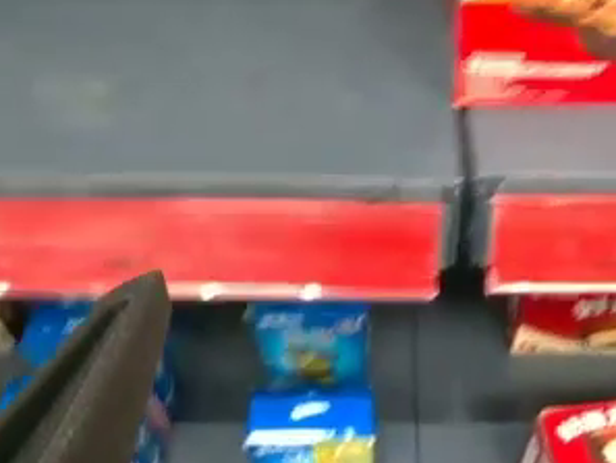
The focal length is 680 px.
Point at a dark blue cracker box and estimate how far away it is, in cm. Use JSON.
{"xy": [312, 424], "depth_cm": 54.4}
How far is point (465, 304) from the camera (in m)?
0.773
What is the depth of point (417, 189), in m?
0.272
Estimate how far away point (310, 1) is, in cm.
34.5
